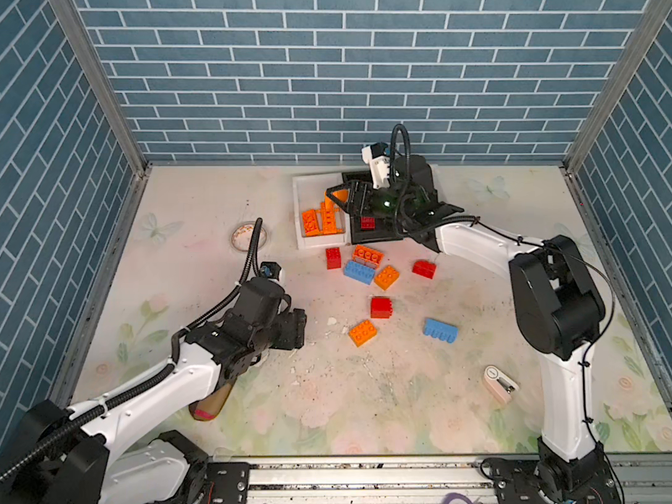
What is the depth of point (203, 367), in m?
0.570
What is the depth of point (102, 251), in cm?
109.8
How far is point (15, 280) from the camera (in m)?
0.786
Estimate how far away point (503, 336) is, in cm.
93.1
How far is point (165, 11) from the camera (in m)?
0.940
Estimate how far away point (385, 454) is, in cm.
78.6
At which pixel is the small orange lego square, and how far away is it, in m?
(387, 277), 0.993 m
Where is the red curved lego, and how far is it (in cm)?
(419, 267), 100.5 cm
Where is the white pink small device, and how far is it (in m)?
(499, 383), 0.848 m
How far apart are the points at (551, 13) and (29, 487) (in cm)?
112.1
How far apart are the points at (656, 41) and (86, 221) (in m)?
1.291
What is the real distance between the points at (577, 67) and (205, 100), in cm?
88.1
